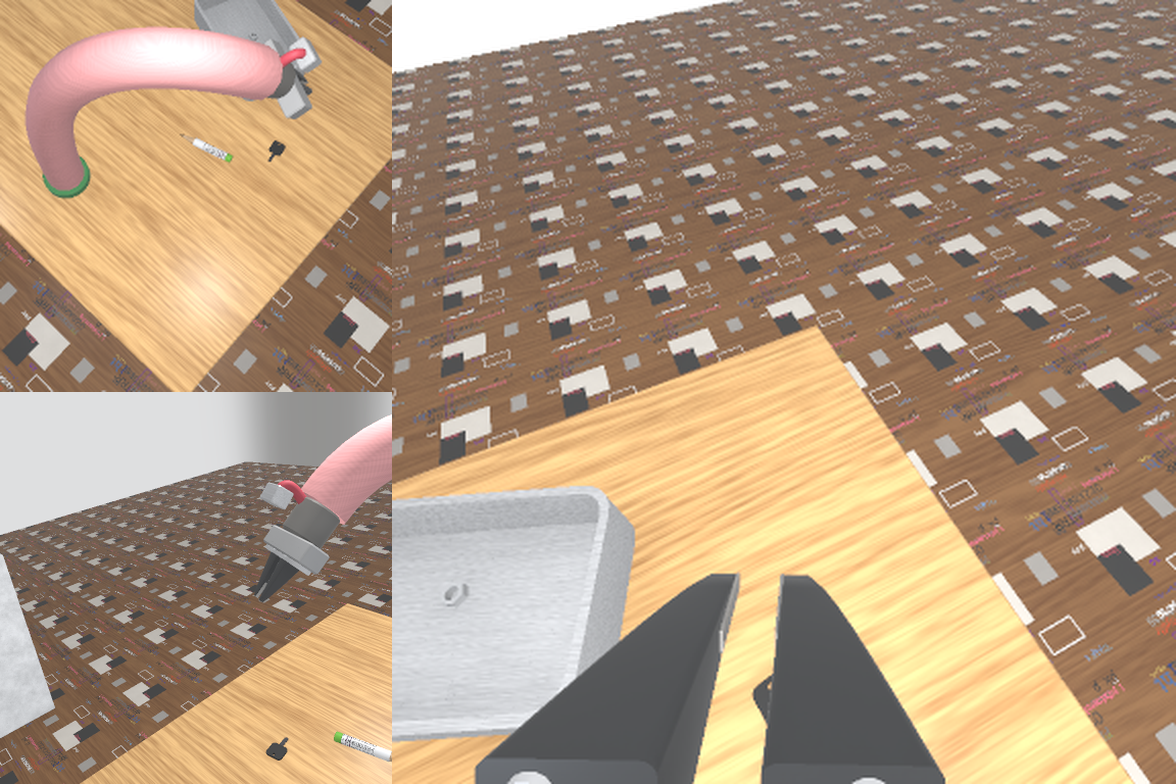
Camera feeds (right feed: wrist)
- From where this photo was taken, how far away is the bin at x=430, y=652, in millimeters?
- 363 millimeters.
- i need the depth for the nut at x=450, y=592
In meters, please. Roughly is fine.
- 0.39 meters.
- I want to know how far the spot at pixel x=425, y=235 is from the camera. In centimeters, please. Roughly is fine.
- 202 centimeters.
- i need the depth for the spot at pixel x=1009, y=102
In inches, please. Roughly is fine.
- 91 inches.
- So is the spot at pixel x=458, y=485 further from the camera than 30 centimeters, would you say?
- Yes.
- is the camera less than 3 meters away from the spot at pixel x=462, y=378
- Yes.
